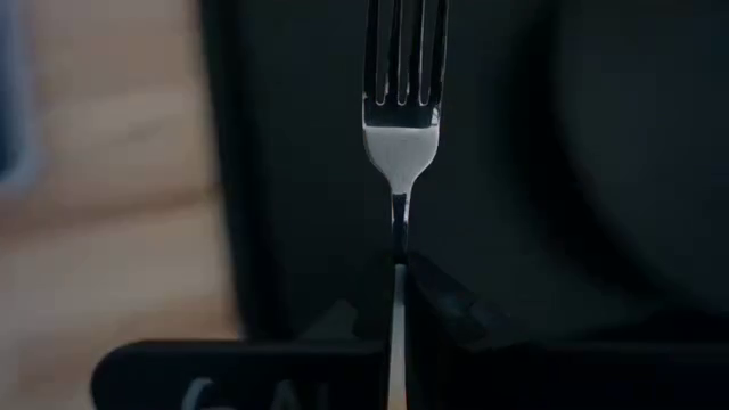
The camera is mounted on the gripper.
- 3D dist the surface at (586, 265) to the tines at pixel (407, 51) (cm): 16.6
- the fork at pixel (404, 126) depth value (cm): 10.9
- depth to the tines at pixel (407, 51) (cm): 10.8
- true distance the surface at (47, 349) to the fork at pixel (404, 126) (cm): 19.8
